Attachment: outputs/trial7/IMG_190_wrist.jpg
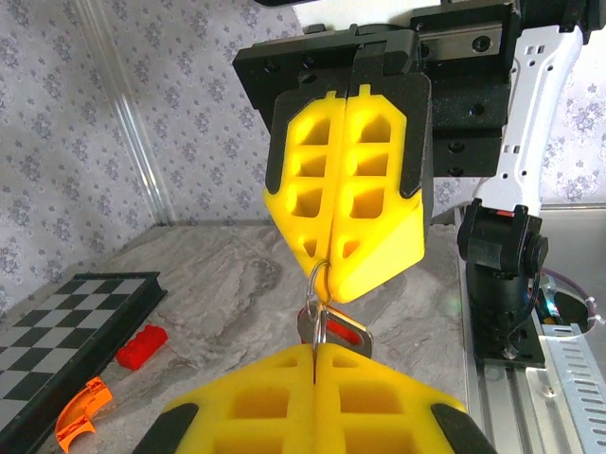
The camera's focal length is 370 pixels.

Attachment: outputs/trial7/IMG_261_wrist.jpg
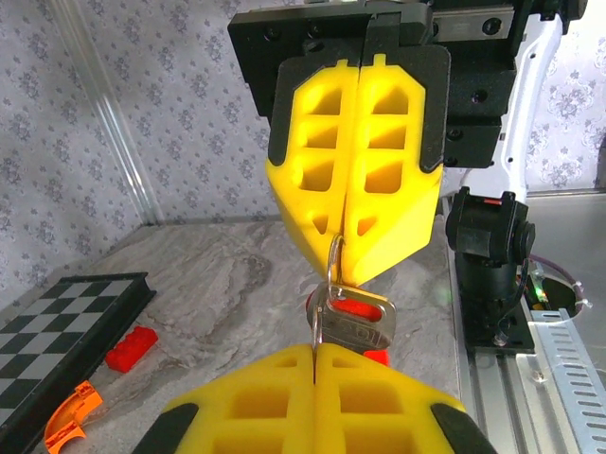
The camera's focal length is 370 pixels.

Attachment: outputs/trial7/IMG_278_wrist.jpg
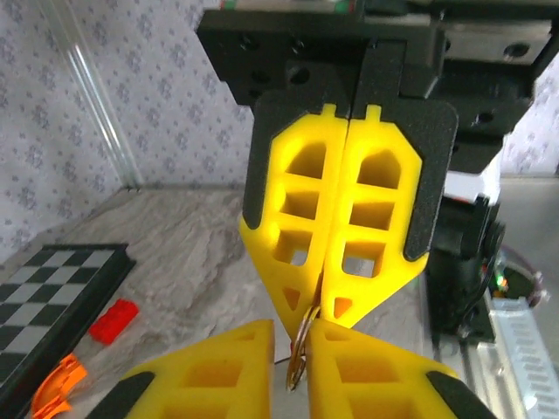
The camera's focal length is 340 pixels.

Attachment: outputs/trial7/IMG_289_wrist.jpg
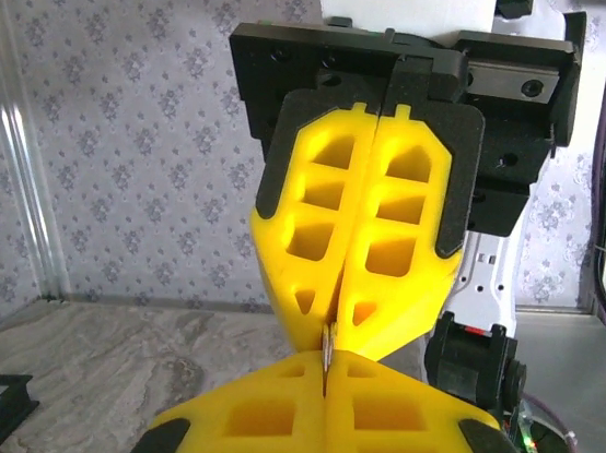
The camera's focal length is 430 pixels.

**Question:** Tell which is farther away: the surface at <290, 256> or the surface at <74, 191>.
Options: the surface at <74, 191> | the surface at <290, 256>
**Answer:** the surface at <74, 191>

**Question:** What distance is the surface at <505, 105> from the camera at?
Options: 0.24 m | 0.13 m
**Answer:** 0.13 m

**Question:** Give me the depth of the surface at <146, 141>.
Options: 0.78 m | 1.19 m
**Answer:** 0.78 m

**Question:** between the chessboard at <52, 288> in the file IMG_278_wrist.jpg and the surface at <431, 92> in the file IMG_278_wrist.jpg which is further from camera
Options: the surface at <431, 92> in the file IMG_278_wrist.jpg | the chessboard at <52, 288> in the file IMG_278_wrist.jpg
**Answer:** the chessboard at <52, 288> in the file IMG_278_wrist.jpg

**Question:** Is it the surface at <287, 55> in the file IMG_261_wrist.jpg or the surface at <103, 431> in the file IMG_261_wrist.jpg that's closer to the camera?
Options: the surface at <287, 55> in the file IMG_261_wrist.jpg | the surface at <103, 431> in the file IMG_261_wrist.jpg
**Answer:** the surface at <287, 55> in the file IMG_261_wrist.jpg

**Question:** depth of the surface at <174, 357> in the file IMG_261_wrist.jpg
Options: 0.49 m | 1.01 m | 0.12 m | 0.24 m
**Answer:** 0.49 m

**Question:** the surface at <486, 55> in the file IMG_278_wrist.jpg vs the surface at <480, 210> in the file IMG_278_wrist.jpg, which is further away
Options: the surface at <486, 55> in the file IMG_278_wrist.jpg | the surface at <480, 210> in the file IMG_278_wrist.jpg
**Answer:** the surface at <480, 210> in the file IMG_278_wrist.jpg

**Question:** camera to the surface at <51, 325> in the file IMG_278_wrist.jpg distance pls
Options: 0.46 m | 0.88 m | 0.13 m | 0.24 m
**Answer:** 0.46 m

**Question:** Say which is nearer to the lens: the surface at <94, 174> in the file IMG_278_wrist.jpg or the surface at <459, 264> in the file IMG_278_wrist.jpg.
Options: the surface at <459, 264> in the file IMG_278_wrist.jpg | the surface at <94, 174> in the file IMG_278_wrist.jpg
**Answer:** the surface at <459, 264> in the file IMG_278_wrist.jpg

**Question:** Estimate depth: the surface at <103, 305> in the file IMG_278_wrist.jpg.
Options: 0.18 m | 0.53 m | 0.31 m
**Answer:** 0.53 m

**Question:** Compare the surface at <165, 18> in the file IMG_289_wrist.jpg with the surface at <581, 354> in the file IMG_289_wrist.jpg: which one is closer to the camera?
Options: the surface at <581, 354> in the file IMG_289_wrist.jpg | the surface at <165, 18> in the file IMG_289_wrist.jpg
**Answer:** the surface at <581, 354> in the file IMG_289_wrist.jpg

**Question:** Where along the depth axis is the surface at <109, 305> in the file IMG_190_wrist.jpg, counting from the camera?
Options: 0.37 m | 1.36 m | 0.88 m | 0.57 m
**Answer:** 0.57 m

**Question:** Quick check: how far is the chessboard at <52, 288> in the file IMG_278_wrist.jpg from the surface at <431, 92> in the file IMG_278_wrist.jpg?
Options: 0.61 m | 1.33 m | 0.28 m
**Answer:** 0.61 m

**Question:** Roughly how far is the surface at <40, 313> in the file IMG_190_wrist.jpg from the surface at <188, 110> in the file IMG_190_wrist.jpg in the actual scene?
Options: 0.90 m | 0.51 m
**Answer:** 0.51 m

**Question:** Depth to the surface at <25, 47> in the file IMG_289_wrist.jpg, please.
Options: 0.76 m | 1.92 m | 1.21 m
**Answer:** 0.76 m

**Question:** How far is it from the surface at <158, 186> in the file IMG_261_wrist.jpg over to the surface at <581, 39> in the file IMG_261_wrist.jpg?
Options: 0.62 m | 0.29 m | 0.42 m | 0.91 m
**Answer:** 0.91 m

